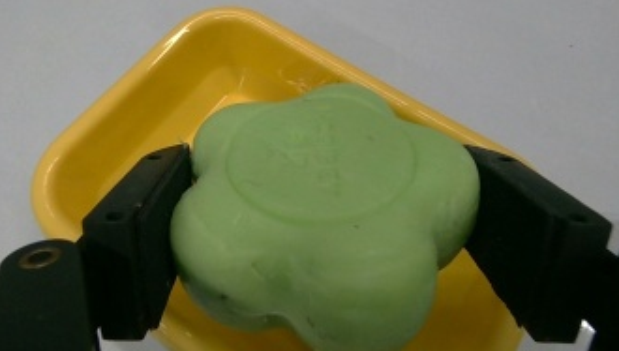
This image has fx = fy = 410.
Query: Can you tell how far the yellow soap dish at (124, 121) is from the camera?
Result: 12.5 cm.
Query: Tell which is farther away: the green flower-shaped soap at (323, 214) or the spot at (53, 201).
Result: The spot at (53, 201).
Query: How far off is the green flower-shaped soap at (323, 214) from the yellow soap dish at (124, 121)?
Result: 8.5 cm.
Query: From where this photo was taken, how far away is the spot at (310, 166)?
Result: 7.8 cm.
